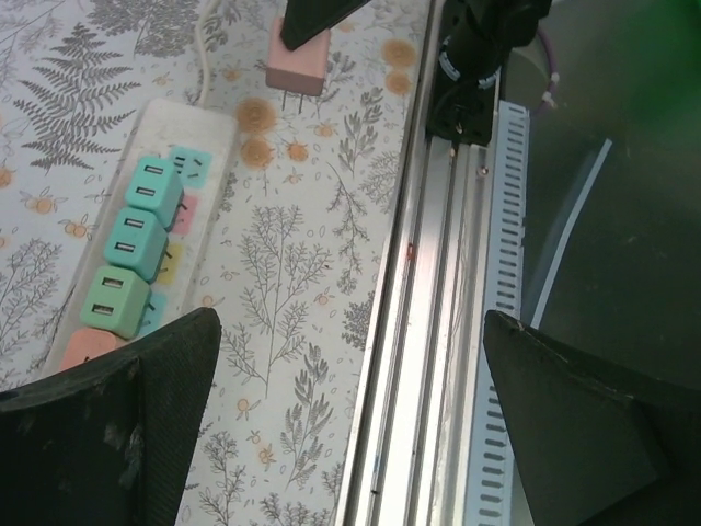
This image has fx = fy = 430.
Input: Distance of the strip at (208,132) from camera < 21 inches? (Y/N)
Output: Y
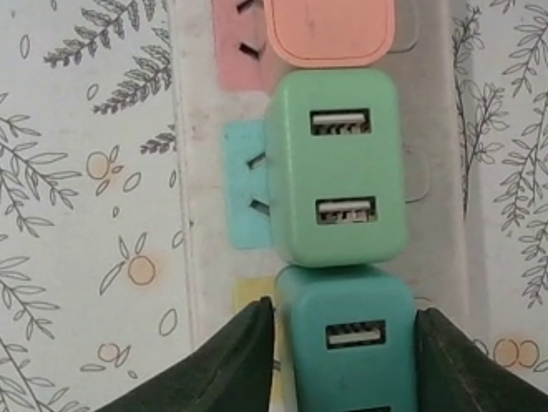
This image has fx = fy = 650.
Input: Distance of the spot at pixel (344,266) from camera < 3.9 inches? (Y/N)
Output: N
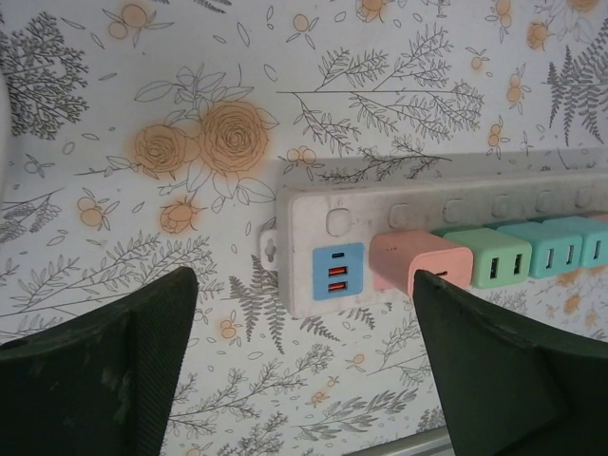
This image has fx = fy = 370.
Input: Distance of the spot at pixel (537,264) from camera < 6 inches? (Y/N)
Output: N
